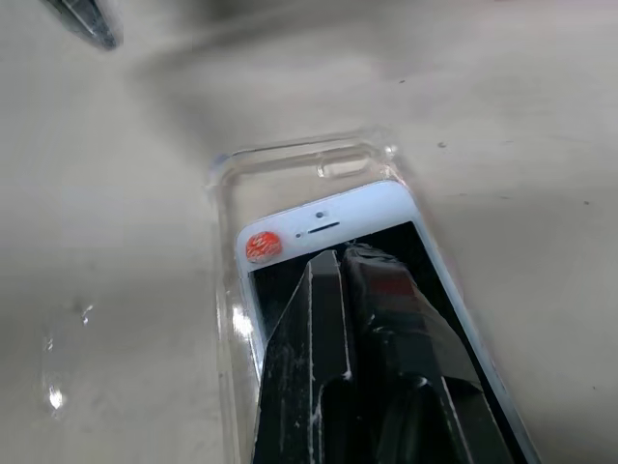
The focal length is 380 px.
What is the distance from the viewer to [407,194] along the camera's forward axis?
115 mm

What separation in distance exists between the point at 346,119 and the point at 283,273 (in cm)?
5.7

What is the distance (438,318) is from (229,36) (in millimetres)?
130

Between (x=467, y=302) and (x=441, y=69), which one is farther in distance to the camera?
(x=441, y=69)

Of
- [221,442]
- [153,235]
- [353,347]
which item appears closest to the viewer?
[353,347]

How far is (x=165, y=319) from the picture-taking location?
0.360 ft

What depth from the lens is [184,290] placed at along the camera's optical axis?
113 millimetres

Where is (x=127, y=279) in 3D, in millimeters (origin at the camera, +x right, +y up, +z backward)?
(-53, -15, -115)

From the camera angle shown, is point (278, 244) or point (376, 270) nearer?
point (376, 270)

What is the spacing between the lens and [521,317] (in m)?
0.099

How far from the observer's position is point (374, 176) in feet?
0.395

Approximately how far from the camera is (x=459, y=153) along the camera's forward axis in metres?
0.119

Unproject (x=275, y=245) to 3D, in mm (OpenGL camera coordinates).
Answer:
(-8, -4, -112)

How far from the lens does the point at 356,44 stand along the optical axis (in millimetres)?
138

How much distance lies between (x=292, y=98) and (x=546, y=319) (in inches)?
4.04

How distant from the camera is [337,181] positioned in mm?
121

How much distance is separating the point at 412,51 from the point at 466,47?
18mm

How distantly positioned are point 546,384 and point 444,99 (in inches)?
3.52

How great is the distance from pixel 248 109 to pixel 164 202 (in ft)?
0.141

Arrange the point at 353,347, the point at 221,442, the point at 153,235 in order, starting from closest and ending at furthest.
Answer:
the point at 353,347
the point at 221,442
the point at 153,235

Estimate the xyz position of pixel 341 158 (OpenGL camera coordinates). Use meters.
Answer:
(0.012, 0.024, -0.124)

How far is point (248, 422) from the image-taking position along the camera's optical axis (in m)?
0.097

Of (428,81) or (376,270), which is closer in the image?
(376,270)
